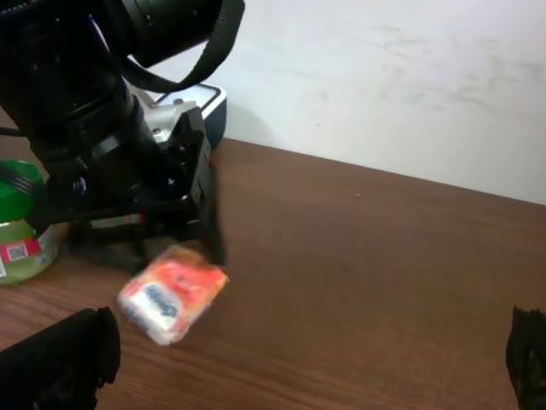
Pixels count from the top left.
Distance from the claw tips to the small orange-and-white foil packet at [170, 291] is estimated at 24 centimetres.
